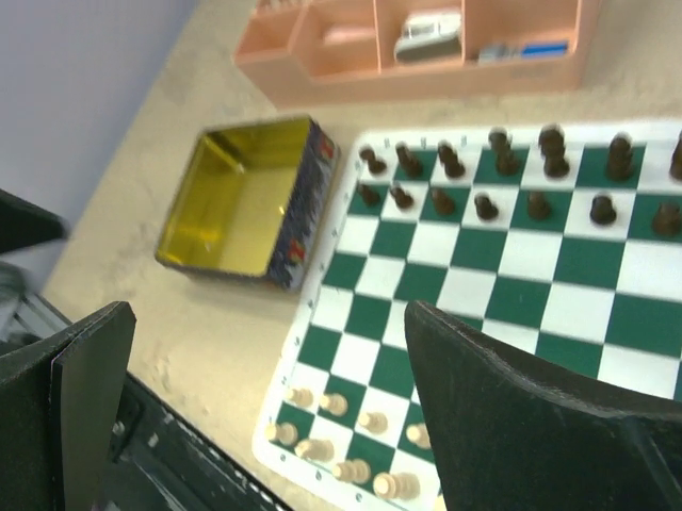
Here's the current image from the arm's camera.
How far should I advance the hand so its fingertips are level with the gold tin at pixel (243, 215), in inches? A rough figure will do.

12 in.

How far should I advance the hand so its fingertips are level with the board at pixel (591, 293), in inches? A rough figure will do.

4 in.

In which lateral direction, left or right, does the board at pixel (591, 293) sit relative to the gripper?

Right, I think.

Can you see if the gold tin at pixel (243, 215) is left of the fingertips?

Yes.

